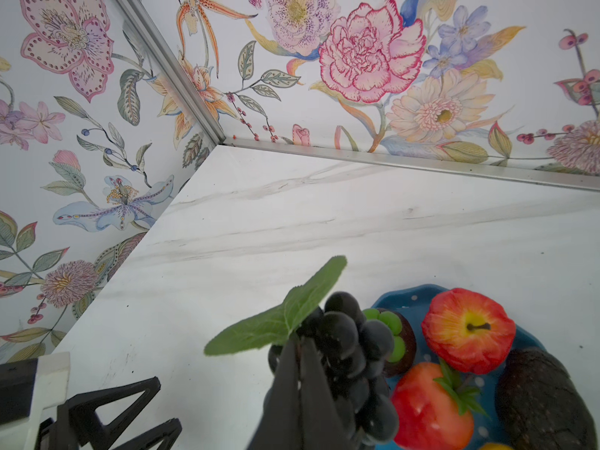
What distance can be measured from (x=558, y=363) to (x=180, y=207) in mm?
606

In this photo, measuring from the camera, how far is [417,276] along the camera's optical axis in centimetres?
32.8

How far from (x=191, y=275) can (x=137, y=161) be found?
285 mm

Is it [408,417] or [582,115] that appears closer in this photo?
[408,417]

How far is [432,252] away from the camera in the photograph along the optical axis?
33.8 cm

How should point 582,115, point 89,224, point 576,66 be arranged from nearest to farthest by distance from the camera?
point 576,66
point 582,115
point 89,224

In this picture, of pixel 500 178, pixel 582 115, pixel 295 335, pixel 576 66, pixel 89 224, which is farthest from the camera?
pixel 89 224

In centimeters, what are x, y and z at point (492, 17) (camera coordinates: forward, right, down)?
(26.3, 20.6, -20.7)

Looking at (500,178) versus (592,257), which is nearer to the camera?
(592,257)

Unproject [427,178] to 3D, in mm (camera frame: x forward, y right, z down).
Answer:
(400, 203, -70)

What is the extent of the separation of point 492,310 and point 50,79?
672 millimetres

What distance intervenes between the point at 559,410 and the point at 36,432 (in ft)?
1.245

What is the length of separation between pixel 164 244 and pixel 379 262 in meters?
0.418

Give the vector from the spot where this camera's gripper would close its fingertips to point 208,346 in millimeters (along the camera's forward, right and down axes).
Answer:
(16, -41, 3)

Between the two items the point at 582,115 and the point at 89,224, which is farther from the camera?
the point at 89,224

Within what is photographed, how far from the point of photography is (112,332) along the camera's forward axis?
1.432 feet

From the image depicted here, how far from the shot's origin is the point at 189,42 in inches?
18.93

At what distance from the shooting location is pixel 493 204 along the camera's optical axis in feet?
1.134

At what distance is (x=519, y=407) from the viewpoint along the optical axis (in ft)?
0.655

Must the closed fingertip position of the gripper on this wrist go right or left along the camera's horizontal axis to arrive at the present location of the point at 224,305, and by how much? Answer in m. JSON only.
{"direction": "left", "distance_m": 0.117}

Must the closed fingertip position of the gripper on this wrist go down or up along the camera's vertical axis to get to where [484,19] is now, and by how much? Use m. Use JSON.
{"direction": "up", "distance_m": 0.256}

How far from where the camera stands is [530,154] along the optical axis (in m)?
0.355

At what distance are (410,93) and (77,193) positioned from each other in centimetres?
61.0

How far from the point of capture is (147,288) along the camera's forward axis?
0.464 meters

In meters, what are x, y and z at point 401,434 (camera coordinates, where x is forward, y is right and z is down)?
(0.230, 0.090, 0.172)

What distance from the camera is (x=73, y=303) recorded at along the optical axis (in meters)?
0.512

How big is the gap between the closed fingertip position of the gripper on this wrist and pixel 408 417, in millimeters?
192
